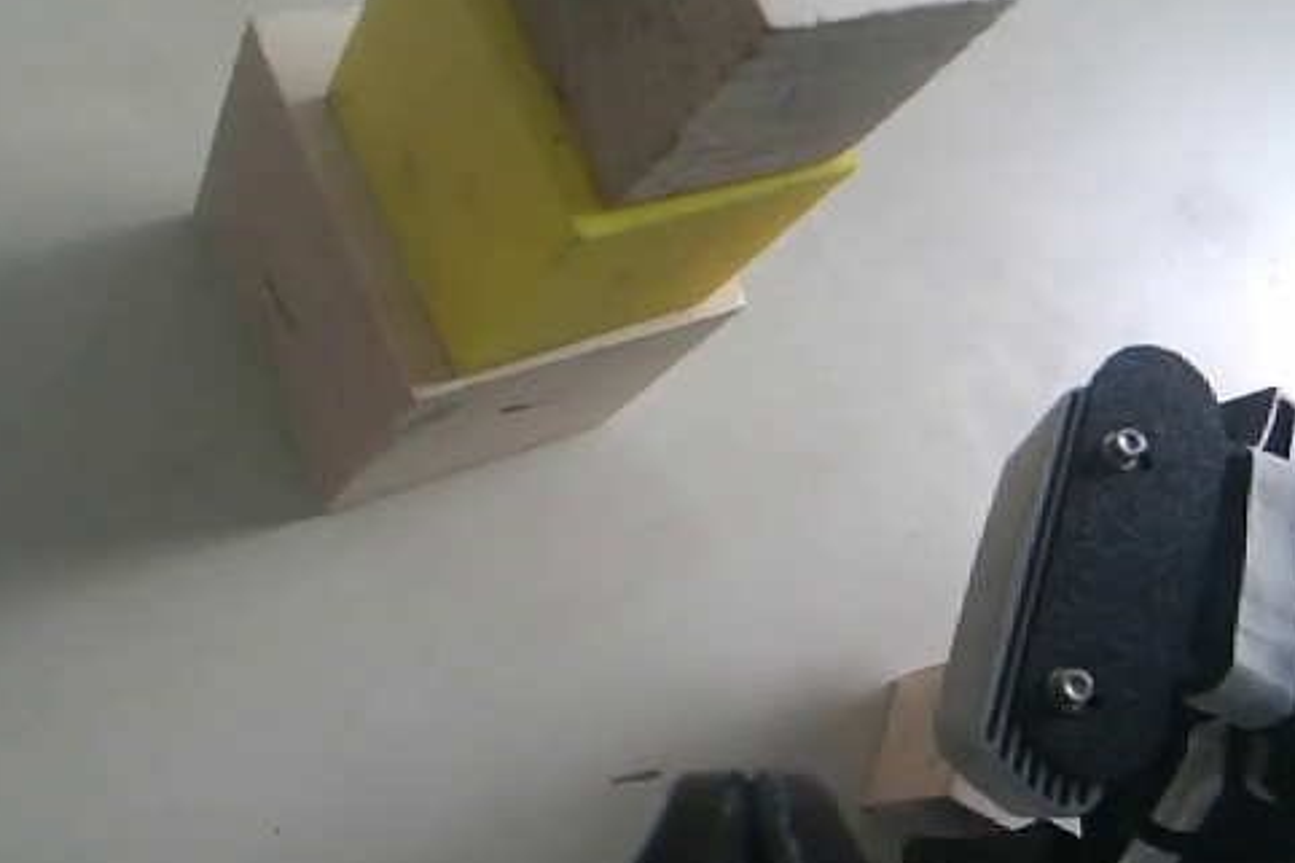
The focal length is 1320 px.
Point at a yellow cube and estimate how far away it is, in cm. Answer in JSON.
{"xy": [522, 264], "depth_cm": 21.7}
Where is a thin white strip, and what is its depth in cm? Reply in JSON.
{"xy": [1256, 694], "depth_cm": 22.5}
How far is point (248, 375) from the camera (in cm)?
31.1
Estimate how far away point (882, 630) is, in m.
0.380
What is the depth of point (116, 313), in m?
0.301
